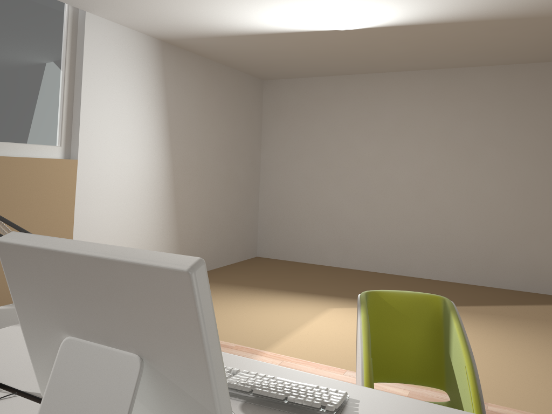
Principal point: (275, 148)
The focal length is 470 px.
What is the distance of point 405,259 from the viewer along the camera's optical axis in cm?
604

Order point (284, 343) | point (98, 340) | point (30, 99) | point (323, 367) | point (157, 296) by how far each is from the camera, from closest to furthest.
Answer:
1. point (157, 296)
2. point (98, 340)
3. point (323, 367)
4. point (284, 343)
5. point (30, 99)

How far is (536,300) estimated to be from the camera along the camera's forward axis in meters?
5.03

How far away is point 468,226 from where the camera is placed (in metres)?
5.73

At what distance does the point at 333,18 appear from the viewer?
4183 mm

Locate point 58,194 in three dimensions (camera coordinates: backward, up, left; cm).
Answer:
(-399, -39, 183)

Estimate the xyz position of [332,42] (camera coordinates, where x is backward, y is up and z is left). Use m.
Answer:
(-4.96, 1.10, -0.59)

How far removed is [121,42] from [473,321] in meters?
4.16

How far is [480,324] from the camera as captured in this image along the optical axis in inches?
163

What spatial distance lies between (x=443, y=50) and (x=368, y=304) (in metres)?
3.93

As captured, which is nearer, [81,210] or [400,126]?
[81,210]

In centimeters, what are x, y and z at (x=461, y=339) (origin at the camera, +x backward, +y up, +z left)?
(-157, -63, -62)

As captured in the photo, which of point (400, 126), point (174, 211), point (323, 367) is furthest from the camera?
point (400, 126)

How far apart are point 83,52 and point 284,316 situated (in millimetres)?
2933

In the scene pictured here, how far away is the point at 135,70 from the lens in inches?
188

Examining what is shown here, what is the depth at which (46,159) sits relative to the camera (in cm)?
388

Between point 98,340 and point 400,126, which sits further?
point 400,126

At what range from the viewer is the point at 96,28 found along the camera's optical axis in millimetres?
4335

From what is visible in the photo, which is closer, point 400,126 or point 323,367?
point 323,367

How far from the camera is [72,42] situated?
4.21 meters

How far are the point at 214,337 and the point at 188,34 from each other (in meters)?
4.43

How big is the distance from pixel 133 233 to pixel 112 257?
4235 mm

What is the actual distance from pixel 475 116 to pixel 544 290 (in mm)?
2124
